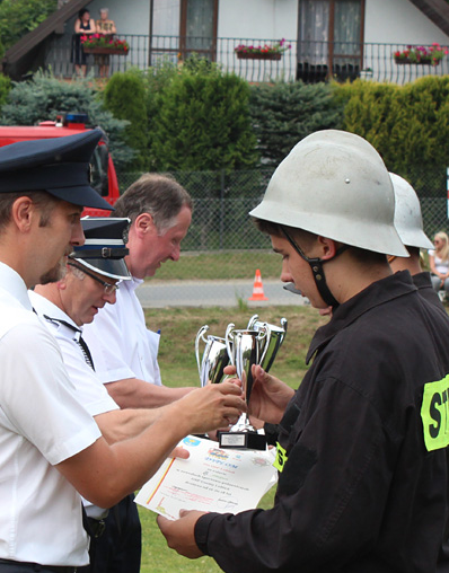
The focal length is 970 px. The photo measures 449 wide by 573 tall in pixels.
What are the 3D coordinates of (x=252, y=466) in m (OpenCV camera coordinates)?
(0.10, 0.62, 3.32)

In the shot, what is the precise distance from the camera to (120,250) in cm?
376

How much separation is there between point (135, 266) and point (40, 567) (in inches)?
81.9

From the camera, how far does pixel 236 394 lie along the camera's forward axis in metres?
3.19

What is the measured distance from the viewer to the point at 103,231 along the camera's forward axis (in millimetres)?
3847

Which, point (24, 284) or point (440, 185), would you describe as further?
point (440, 185)

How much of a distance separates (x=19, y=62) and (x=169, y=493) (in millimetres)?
28976

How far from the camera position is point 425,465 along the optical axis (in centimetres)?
258

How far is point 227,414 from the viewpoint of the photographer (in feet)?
10.2

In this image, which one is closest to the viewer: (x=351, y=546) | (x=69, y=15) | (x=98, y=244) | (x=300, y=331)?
(x=351, y=546)

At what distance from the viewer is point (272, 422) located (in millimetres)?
3814

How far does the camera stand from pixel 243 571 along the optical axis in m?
2.64

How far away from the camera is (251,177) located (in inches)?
873

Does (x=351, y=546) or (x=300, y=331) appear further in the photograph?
(x=300, y=331)

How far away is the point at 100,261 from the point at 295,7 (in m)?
28.3

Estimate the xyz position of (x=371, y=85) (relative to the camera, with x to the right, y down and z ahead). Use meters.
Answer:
(4.06, -5.56, 27.06)

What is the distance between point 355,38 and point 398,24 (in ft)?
4.58

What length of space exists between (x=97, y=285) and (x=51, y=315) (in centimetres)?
21

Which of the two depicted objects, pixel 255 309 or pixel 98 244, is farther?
pixel 255 309

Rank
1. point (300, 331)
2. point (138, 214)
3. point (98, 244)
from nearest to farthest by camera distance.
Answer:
1. point (98, 244)
2. point (138, 214)
3. point (300, 331)

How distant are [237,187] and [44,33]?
10.6 m

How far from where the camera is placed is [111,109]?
2625cm

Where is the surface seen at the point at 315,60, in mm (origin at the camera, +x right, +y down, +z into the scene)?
(2848, -7105, 30741)
